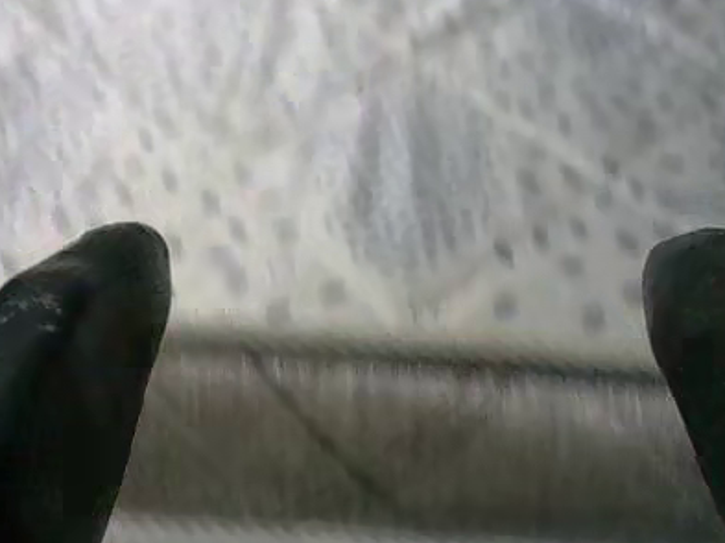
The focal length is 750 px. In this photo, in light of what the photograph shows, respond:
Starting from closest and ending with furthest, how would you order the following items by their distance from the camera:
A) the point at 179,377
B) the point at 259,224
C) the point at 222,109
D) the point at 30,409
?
1. the point at 30,409
2. the point at 179,377
3. the point at 259,224
4. the point at 222,109

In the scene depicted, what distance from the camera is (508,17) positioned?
0.327 m

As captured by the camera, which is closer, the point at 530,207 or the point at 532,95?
the point at 530,207

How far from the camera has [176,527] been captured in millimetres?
243

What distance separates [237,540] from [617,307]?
138 mm

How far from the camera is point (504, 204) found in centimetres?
25.6

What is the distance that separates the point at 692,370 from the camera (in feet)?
0.291

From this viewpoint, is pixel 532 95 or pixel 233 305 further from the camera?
pixel 532 95

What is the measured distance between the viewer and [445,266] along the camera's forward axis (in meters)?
0.239

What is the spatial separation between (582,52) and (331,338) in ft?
0.571

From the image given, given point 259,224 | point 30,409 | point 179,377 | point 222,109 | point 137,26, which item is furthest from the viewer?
point 137,26

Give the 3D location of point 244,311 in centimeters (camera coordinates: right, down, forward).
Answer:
(-3.6, 1.2, 22.9)

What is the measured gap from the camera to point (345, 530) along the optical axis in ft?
0.781

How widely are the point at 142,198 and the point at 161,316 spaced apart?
166mm

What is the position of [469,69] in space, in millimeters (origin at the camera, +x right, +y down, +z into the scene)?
(44, -83, 303)

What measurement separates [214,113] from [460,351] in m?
0.138

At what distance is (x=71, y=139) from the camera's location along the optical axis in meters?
0.281

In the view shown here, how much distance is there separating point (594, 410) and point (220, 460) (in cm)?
11.1

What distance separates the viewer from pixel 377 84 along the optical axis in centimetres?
29.8

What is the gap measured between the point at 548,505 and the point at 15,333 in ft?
0.627

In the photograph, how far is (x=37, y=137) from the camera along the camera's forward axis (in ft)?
0.927

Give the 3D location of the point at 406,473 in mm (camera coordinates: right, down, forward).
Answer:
(13, 59, 225)

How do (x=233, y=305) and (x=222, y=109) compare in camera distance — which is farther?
(x=222, y=109)
